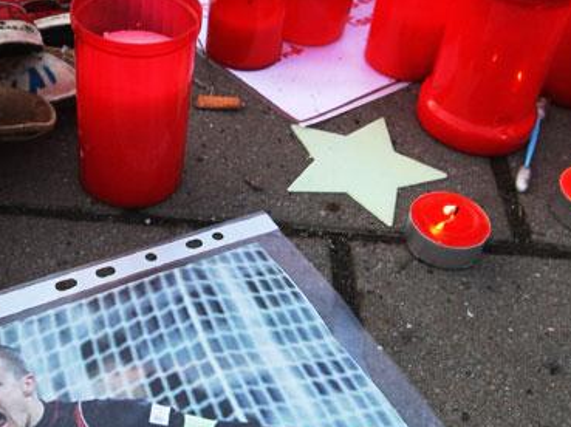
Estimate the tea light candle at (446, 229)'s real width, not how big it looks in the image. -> 0.039 m
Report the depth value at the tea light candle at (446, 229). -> 0.593 m
